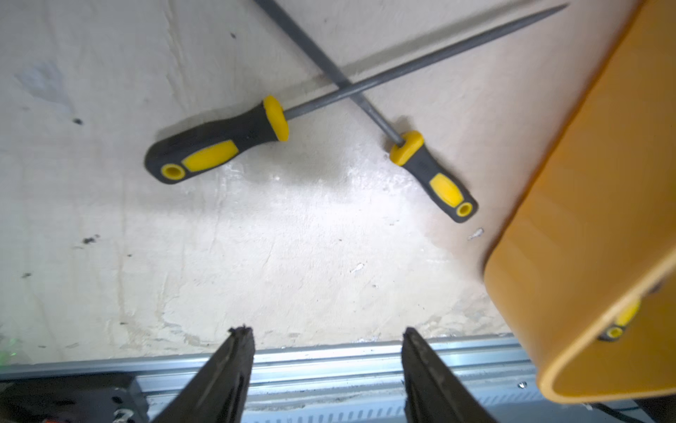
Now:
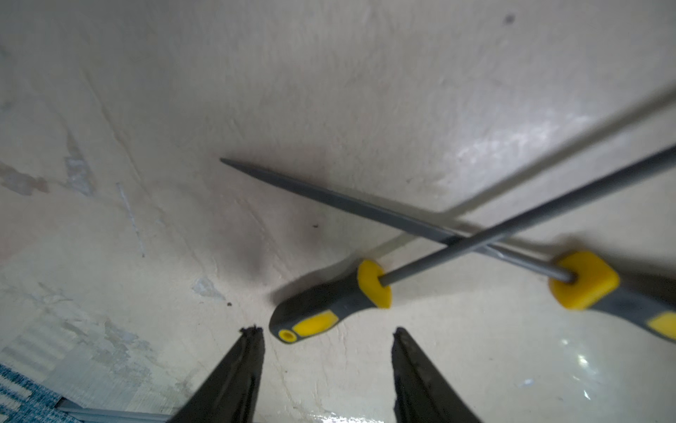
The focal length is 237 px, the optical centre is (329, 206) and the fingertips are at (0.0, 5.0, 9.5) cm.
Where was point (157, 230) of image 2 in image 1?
out of view
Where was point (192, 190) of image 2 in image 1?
out of view
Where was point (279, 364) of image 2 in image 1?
[123, 242]
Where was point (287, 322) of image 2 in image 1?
[176, 154]
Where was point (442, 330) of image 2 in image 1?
[312, 201]
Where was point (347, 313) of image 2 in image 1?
[247, 145]
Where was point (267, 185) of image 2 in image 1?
out of view
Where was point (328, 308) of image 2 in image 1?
[229, 138]
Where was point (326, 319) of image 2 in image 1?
[226, 150]
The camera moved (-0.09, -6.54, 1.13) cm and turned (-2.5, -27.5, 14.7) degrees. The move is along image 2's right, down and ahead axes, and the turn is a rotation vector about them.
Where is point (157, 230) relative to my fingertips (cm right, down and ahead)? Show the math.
In image 1: out of view, so can't triangulate
Depth ≈ 10.1 cm
Right of the camera = (x - centre x) * depth / focal length = (157 - 329) * 10.1 / 237 = -7.3 cm
Down from the camera = (y - centre y) * depth / focal length = (230 - 206) * 10.1 / 237 = 1.0 cm
Offset = (right, down, depth) - fingertips = (-7.3, 1.0, 10.1) - (0.0, 5.0, 9.5) = (-7.3, -4.0, 0.6) cm
Would closing now pinch that exact spot? no
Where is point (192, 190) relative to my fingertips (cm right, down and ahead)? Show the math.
In image 1: out of view, so can't triangulate
Depth ≈ 8.6 cm
Right of the camera = (x - centre x) * depth / focal length = (192 - 329) * 8.6 / 237 = -5.0 cm
Down from the camera = (y - centre y) * depth / focal length = (190 - 206) * 8.6 / 237 = -0.6 cm
Offset = (right, down, depth) - fingertips = (-5.0, -0.6, 8.6) - (0.0, 5.0, 9.5) = (-5.0, -5.6, -0.9) cm
Would closing now pinch that exact spot? no
